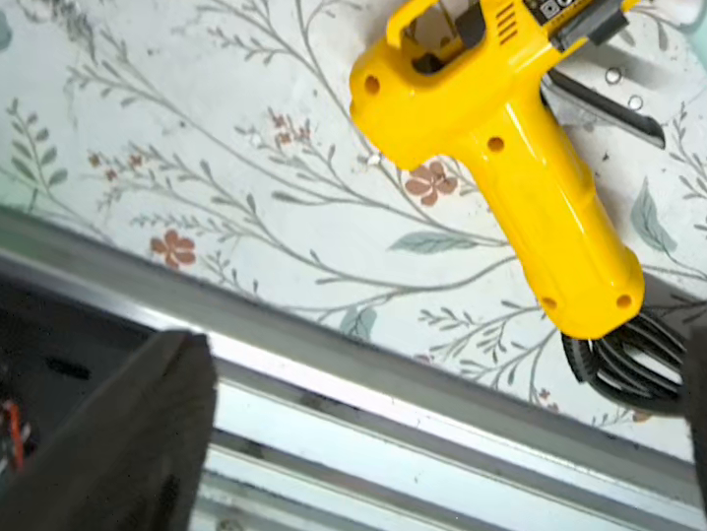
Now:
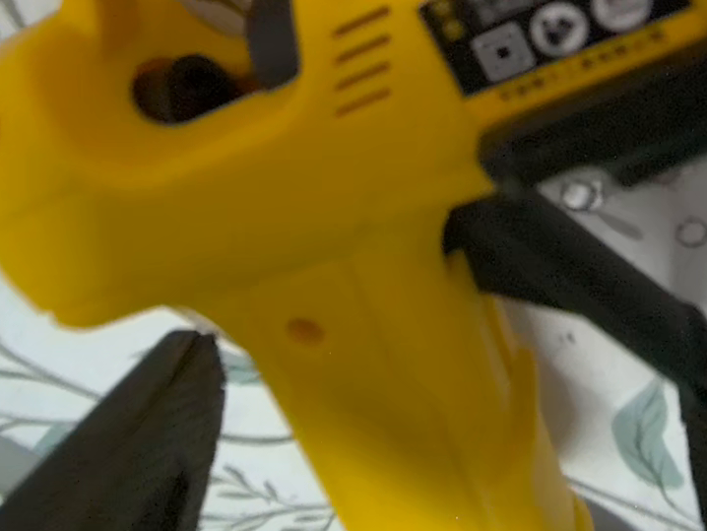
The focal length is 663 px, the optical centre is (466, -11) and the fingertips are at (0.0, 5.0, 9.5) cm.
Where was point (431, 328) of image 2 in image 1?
[543, 131]
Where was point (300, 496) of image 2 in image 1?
[484, 316]
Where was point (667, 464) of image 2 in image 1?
[664, 236]
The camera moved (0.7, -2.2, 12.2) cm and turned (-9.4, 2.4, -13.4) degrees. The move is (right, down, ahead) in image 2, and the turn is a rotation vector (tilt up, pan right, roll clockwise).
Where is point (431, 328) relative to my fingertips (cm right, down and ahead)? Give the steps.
Match in image 1: (543, 131)
Lens distortion: small
Corrected for the turn = (543, 131) rotated by (9.4, -2.4, 13.4) degrees = (492, 31)
Shift in y = 31 - 328 = -297 px
Pixels from centre = 31 - (-11) = 42 px
Depth = (focal length * move down - pixels from centre * move ahead) / shift = (663 * (-2.2) - 42 * 12.2) / (-297) = (-1458.6 - 512.4) / (-297) = -1971 / (-297) = 6.6 cm
Right of the camera ≈ -0.3 cm
Down from the camera ≈ 3.2 cm
Offset = (right, down, depth) - fingertips = (-0.3, 3.2, 6.6) - (0.0, 5.0, 9.5) = (-0.3, -1.8, -2.9) cm
Between the fingers? no
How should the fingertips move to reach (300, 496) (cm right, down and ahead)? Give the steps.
Match in image 1: (484, 316)
Lens distortion: small
Corrected for the turn = (484, 316) rotated by (9.4, -2.4, 13.4) degrees = (397, 184)
Shift in y = 184 - 496 = -312 px
Pixels from centre = 184 - (-11) = 195 px
Depth = (focal length * move down - pixels from centre * move ahead) / shift = (663 * (-2.2) - 195 * 12.2) / (-312) = (-1458.6 - 2379) / (-312) = -3837.6 / (-312) = 12.3 cm
Right of the camera ≈ -3.0 cm
Down from the camera ≈ 8.8 cm
Offset = (right, down, depth) - fingertips = (-3.0, 8.8, 12.3) - (0.0, 5.0, 9.5) = (-3.0, 3.8, 2.8) cm
Between the fingers? no
